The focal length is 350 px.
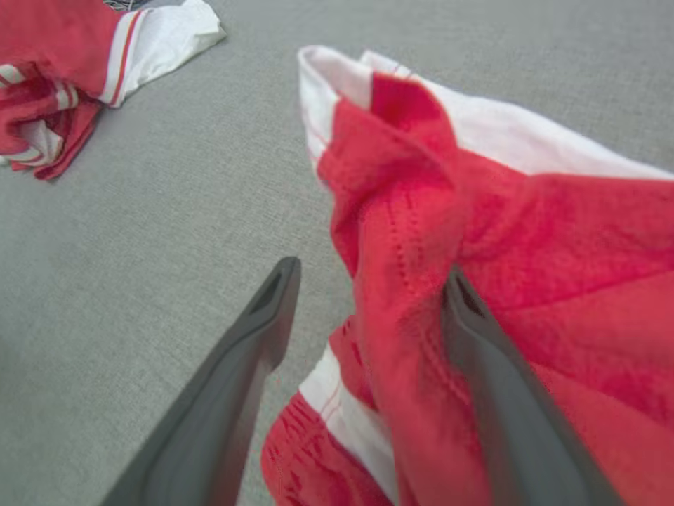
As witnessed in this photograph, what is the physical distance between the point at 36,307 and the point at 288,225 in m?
0.192

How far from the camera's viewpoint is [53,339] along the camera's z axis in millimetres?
225

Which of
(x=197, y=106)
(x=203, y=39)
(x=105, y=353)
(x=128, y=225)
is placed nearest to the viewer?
(x=105, y=353)

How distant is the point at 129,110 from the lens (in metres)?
0.300

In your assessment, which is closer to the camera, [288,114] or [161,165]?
[288,114]

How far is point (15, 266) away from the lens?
0.272m

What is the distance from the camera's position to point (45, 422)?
20.5 centimetres

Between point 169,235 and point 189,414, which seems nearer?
point 189,414

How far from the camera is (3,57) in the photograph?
0.262 m

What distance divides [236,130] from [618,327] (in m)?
0.233

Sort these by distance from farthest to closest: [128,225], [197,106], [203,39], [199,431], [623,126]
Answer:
[203,39] → [197,106] → [128,225] → [623,126] → [199,431]

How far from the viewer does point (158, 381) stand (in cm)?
18.0

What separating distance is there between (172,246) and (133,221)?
0.148ft

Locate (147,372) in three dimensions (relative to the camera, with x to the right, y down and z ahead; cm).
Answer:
(-9.7, 6.2, 18.5)

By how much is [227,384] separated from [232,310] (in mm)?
112

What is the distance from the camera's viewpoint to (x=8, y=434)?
216 millimetres

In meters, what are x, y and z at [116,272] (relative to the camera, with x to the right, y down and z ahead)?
(-0.135, 0.012, 0.222)

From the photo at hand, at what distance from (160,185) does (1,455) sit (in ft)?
0.618

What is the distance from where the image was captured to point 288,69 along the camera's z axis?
249 millimetres

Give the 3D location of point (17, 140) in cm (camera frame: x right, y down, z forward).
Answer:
(-23.4, -8.3, 26.3)

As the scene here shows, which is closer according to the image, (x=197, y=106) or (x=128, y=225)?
(x=128, y=225)

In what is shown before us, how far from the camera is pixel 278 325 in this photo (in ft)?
0.290

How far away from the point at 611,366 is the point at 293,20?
12.64 inches
